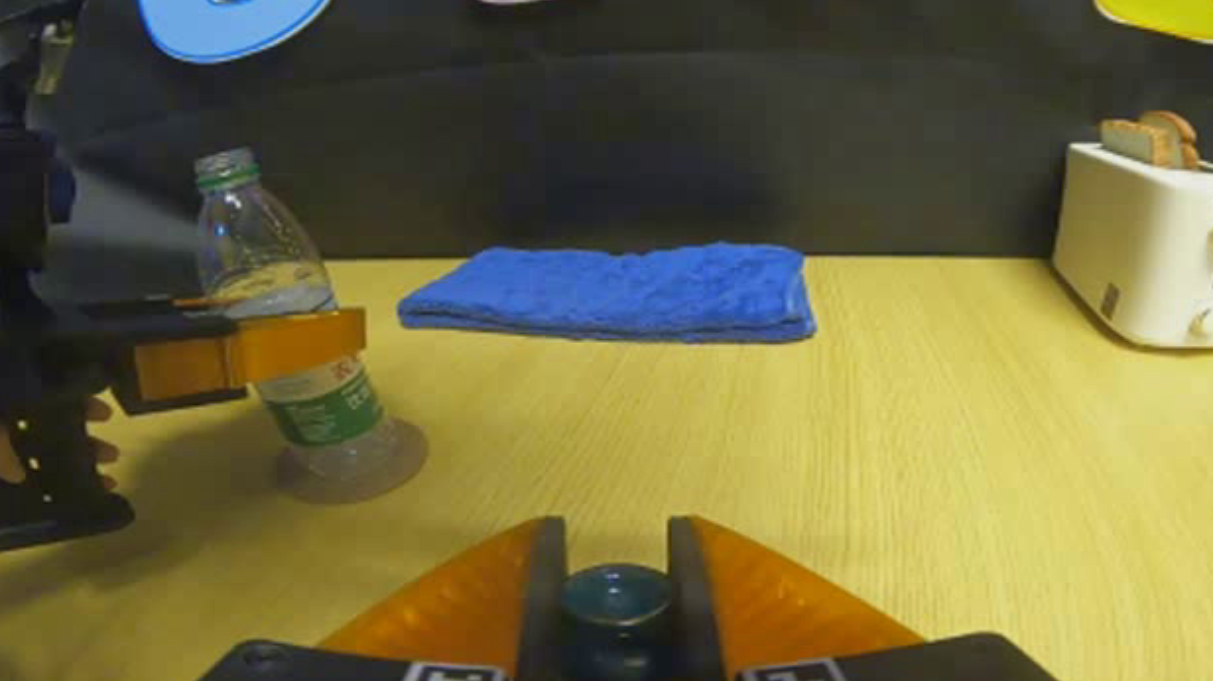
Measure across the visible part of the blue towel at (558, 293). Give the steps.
True span ≈ 33.3 cm
Edge pixels: (416, 293), (806, 293)
Span in the image = 806 − 416 = 390 px
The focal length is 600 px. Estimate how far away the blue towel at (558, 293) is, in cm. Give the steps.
Distance from the camera = focal length × true span ÷ span in the image = 600 × 33.3 ÷ 390 = 51.2 cm
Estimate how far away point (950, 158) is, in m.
0.45
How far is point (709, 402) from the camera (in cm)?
36.5
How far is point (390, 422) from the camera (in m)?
0.34
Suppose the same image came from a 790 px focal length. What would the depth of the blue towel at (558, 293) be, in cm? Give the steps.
Distance from the camera = focal length × true span ÷ span in the image = 790 × 33.3 ÷ 390 = 67.5 cm
